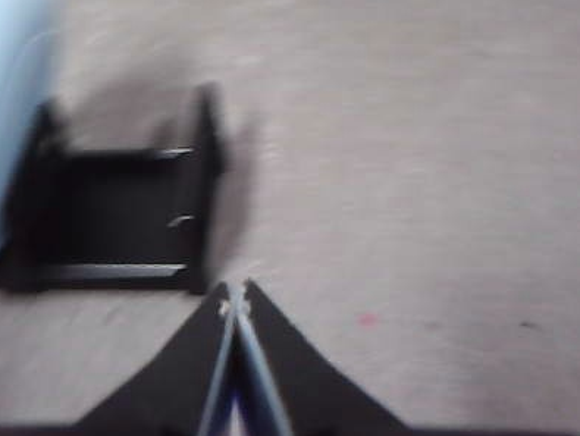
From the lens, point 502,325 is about 396mm away.
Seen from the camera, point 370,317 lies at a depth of 405mm.
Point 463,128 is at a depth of 493mm.
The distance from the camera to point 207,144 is 418mm.
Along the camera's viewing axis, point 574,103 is 499mm out.
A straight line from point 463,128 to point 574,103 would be 83mm long.
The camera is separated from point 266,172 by 484mm.
